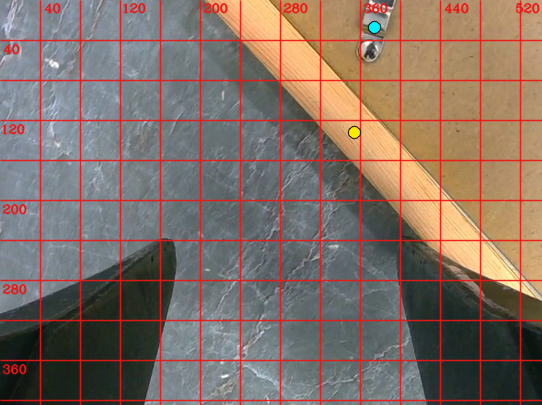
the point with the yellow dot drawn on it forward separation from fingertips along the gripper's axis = 20 millimeters
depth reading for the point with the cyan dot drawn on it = 135 millimeters
